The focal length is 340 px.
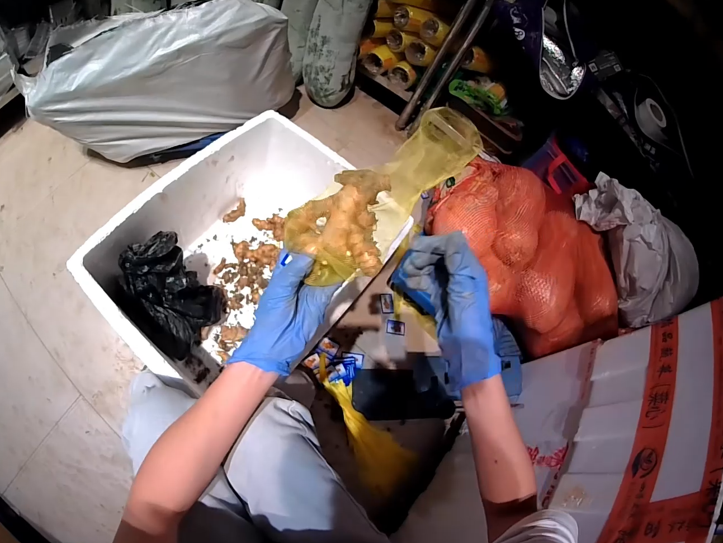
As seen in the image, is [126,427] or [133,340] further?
[133,340]

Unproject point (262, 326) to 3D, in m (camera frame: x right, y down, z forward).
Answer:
(-0.096, 0.053, 0.322)

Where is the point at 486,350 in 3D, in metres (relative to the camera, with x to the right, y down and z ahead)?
(0.112, 0.067, 0.285)

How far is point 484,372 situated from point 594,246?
2.278 feet

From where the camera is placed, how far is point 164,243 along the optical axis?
57.4cm

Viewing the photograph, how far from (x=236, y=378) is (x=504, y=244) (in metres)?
0.627

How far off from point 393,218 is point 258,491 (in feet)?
1.109

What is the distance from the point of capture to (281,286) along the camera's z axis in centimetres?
32.2

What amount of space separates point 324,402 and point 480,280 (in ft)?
2.109

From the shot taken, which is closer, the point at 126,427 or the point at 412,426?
the point at 126,427

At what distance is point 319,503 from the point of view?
0.346m

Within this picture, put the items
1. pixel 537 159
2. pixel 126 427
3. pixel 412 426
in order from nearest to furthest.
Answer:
pixel 126 427
pixel 412 426
pixel 537 159

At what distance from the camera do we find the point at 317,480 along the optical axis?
1.177ft

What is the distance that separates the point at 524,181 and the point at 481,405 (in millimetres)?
697

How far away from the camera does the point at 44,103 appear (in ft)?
1.584

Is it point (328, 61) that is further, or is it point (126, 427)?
point (328, 61)

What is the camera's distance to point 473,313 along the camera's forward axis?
0.935 ft

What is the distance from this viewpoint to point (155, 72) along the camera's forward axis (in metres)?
0.610

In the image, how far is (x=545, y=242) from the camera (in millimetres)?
721

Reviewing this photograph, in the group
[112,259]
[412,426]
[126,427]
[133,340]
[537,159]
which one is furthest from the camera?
[537,159]

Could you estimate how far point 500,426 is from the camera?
0.296 metres

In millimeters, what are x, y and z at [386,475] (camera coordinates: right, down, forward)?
(85, 512, 765)

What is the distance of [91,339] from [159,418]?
575mm
